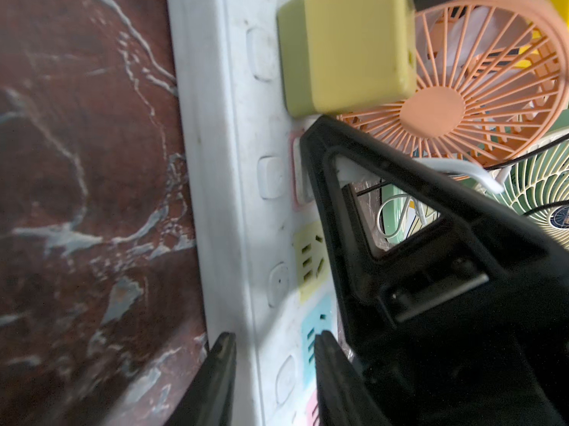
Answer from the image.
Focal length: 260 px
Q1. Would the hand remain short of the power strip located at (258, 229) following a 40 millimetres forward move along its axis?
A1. No.

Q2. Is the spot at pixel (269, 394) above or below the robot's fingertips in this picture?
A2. Below.

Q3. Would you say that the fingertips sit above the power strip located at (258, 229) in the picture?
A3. No.

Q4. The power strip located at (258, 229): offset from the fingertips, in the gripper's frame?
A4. Left by 6 millimetres, up by 34 millimetres, forward by 19 millimetres.

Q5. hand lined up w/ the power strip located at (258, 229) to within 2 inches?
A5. Yes.

